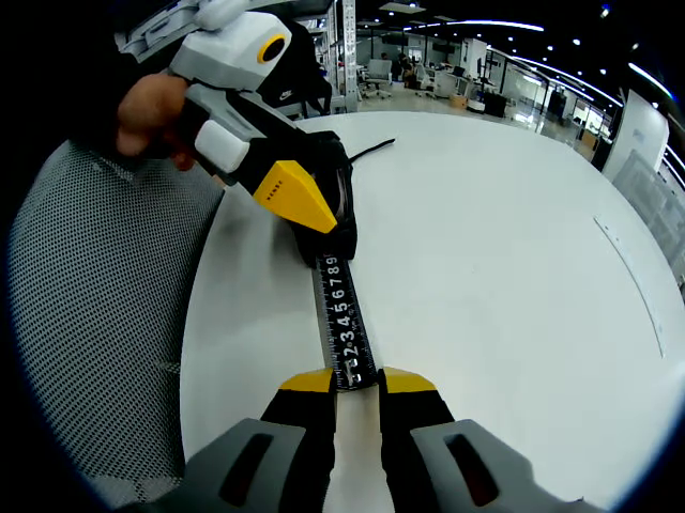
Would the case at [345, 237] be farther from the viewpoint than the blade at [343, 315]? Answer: Yep
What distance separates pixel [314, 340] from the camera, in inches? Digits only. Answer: 5.5
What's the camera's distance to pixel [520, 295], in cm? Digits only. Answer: 15.1
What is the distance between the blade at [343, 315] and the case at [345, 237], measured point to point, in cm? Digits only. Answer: 5.6
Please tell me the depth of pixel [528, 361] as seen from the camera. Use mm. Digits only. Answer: 116
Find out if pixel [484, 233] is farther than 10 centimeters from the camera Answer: Yep
